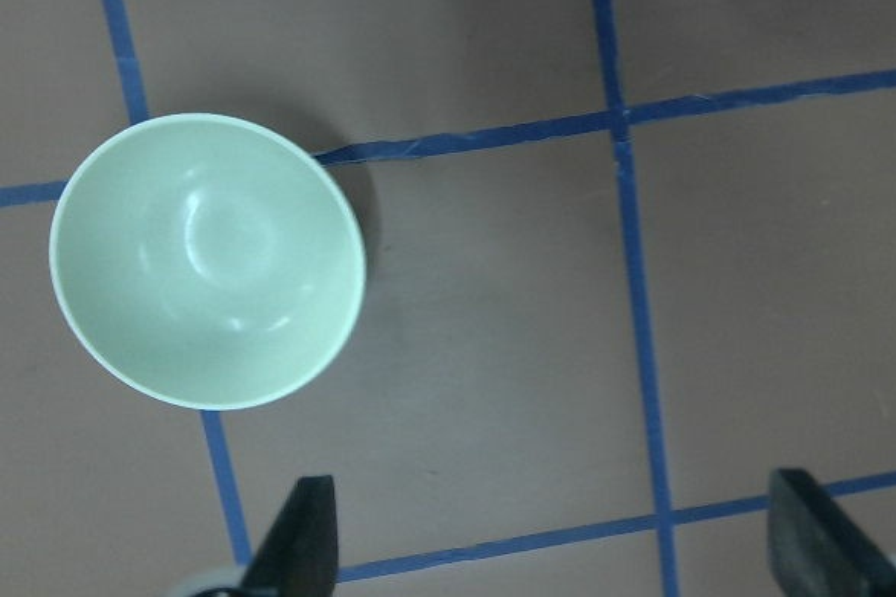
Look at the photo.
How much farther forward along the gripper's axis is the green bowl seen at (208, 260) than the fingertips in m? Leave out the unit.
Answer: 0.200
The green bowl seen at (208, 260): lateral and vertical shift needed to align the TCP in m? Leave out the unit. Positive means left and down.
Answer: +0.158, -0.021
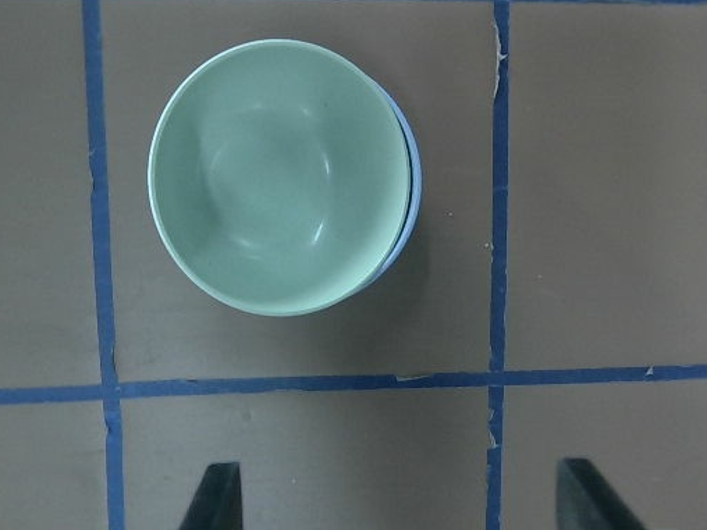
How much farther forward along the gripper's axis is the green bowl seen at (279, 169) than the fingertips in m? Leave out the unit.
Answer: 0.229
The green bowl seen at (279, 169): lateral and vertical shift needed to align the TCP in m? Leave out the unit. Positive means left and down.
Answer: +0.054, -0.082
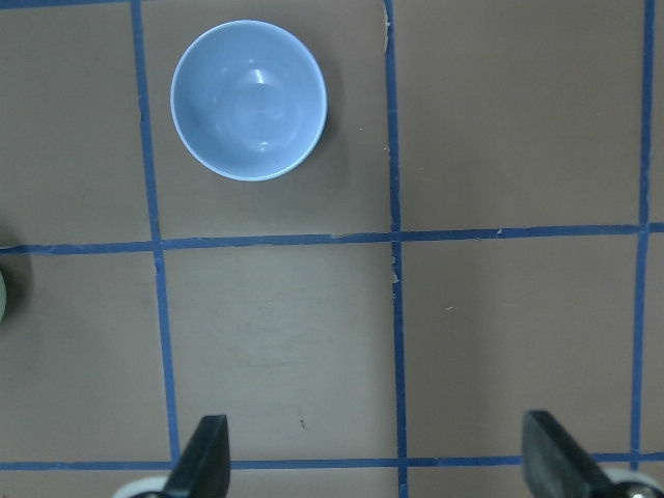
How much farther forward along the gripper's axis is the blue bowl seen at (247, 88) than the fingertips in m? Leave out the unit.
Answer: 0.316
The blue bowl seen at (247, 88): lateral and vertical shift needed to align the TCP in m? Leave out the unit. Count left and down as positive.
Answer: +0.098, -0.176
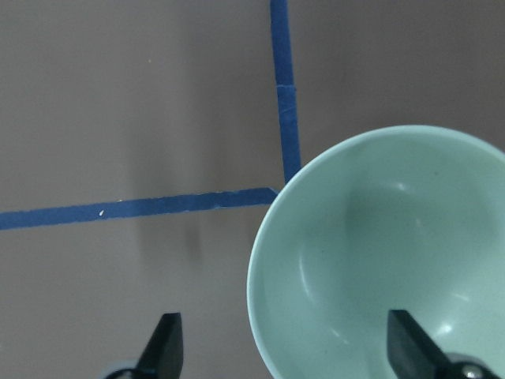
How much farther forward along the gripper's axis is the green bowl seen at (390, 221) than the fingertips in m? Leave out the unit.
Answer: 0.038
The green bowl seen at (390, 221): lateral and vertical shift needed to align the TCP in m? Leave out the unit. Use signs: + is left and down.
Answer: -0.059, -0.037
